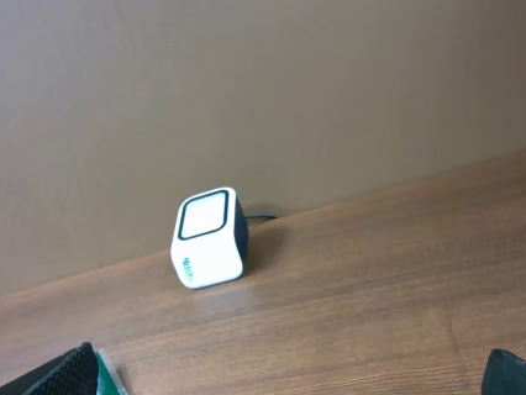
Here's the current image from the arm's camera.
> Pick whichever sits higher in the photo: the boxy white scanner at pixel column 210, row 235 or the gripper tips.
The boxy white scanner at pixel column 210, row 235.
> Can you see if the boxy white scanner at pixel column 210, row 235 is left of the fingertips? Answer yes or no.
Yes.
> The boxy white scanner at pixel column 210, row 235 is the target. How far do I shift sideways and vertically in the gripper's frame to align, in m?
Left: 0.103 m / down: 0.156 m.
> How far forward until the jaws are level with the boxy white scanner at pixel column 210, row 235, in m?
0.382 m.
